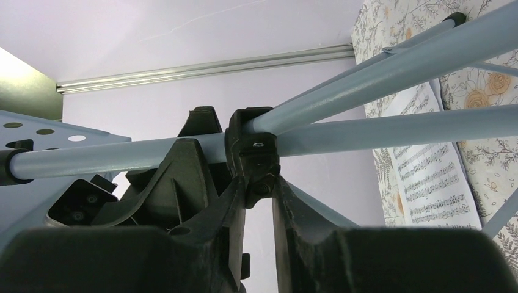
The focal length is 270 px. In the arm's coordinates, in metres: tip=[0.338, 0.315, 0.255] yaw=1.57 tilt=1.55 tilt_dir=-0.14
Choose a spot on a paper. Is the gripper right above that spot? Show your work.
Paper: at (437, 202)
Where the gripper would land: (260, 181)
Gap right in the image ≈ 0.256 m
Gap up in the image ≈ -0.150 m
Image right, in the arm's axes = (cos(yaw), sin(yaw)) = (cos(1.57), sin(1.57)) = (0.001, 1.000)
Image up, in the arm's axes = (-sin(yaw), cos(yaw)) = (-1.000, 0.001)
Move = gap right · image right + gap up · image up = 0.256 · (0.001, 1.000) + (-0.150) · (-1.000, 0.001) = (0.150, 0.256) m
Goal = tip + move = (0.338, 0.315) + (0.150, 0.256) = (0.488, 0.571) m
Length of the move = √(0.150² + 0.256²) = 0.297 m
Lined up (within 0.02 m)? 0.297 ≥ 0.02, so no
